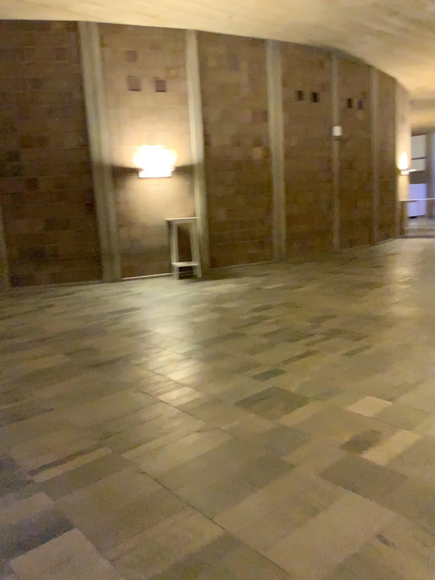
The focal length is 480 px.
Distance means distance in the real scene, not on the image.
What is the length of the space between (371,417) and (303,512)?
42.1 inches

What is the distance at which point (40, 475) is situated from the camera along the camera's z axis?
2535 mm

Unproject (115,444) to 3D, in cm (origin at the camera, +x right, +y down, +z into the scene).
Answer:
(-59, 94, 284)

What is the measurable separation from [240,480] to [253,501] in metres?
0.18

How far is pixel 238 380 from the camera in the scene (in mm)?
3746

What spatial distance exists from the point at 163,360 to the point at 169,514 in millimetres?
2201

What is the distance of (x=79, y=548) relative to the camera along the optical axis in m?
1.99

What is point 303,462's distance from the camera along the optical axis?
8.32 ft

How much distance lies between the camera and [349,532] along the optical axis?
6.49 feet

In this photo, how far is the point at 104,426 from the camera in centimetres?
308

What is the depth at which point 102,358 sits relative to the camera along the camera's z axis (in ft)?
14.7

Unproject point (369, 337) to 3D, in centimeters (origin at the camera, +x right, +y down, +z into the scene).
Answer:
(148, 52, 466)

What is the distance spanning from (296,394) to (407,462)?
3.41 feet

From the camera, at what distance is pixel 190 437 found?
288 centimetres

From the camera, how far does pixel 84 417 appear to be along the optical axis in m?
3.23

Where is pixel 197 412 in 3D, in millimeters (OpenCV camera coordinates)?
(-129, 858, 3213)
